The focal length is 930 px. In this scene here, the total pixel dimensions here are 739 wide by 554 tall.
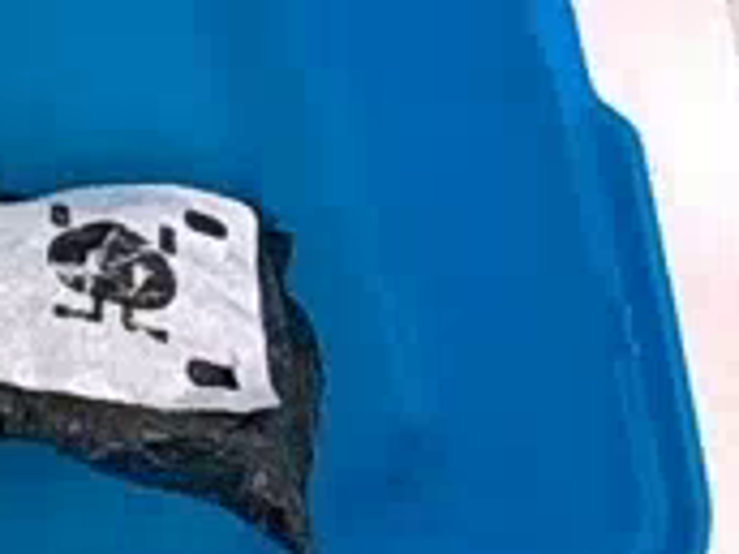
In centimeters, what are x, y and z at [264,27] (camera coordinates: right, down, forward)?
(-2.7, -6.4, 23.7)

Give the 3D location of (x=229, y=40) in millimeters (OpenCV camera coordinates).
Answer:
(-36, -60, 236)

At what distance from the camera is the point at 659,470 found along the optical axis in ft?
0.769

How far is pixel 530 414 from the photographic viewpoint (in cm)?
24.4

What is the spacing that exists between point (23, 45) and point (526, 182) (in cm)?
12.2

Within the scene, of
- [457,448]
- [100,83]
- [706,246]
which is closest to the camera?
[100,83]

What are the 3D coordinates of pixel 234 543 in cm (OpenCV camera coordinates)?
(-3.5, 6.8, 23.4)

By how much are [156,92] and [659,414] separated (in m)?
0.146

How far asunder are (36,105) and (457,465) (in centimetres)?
14.6

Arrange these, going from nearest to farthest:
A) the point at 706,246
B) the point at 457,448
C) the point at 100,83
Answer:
the point at 100,83 → the point at 457,448 → the point at 706,246

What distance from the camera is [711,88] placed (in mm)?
374

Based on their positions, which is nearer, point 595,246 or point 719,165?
point 595,246

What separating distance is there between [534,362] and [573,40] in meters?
0.079

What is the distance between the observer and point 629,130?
22.0 centimetres

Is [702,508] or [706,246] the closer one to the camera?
[702,508]

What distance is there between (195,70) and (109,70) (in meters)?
0.022

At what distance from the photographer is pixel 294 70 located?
0.241 metres

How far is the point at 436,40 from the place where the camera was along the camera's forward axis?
0.225 m

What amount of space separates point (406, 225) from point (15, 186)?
0.099m

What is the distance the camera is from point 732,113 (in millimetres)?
383

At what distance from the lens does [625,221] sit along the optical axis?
223mm

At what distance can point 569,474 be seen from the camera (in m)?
0.243
